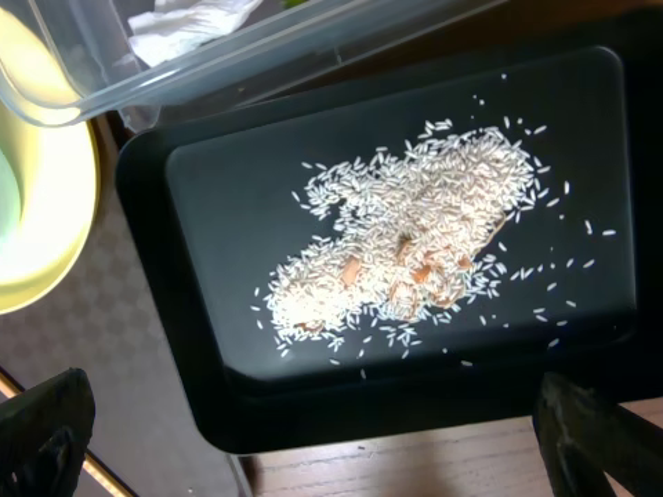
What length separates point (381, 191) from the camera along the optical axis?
0.248 metres

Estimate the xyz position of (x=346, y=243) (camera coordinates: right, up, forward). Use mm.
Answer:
(8, 3, 258)

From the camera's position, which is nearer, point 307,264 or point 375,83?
point 375,83

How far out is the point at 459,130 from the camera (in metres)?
0.240

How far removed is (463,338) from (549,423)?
18.3 cm

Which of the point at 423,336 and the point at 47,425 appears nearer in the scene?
the point at 47,425

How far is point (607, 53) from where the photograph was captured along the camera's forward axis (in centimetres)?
22.7

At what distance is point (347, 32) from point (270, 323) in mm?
168

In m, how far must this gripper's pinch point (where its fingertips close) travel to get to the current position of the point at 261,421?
0.200

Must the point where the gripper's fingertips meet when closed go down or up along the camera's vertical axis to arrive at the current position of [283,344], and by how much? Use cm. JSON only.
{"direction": "down", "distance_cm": 2.5}

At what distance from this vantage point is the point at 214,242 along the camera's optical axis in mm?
262

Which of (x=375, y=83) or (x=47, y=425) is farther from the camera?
(x=375, y=83)

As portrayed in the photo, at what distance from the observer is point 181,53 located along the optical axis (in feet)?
0.710

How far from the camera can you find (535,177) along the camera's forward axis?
9.63 inches

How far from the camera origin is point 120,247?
0.871ft

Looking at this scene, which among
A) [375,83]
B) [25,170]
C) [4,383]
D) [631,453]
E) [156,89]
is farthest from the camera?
[4,383]

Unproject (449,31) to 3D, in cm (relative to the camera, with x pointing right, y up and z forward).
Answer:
(5.9, 10.9, 22.6)

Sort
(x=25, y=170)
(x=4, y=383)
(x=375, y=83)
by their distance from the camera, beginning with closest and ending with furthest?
(x=375, y=83) < (x=25, y=170) < (x=4, y=383)

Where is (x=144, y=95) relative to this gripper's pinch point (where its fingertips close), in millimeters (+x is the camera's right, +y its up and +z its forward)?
(-61, 89, 60)

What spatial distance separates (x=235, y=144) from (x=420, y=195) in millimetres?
105

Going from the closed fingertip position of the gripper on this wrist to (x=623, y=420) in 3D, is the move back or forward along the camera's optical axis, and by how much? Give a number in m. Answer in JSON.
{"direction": "back", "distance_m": 0.020}

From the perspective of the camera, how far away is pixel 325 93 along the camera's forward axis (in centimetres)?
23.2

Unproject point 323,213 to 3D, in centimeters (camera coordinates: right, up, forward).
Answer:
(-0.5, 2.0, 25.5)

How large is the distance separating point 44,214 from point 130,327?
86 mm

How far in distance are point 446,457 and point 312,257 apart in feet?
0.537

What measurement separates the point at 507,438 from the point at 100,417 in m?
0.272

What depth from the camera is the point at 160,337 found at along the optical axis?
11.03 inches
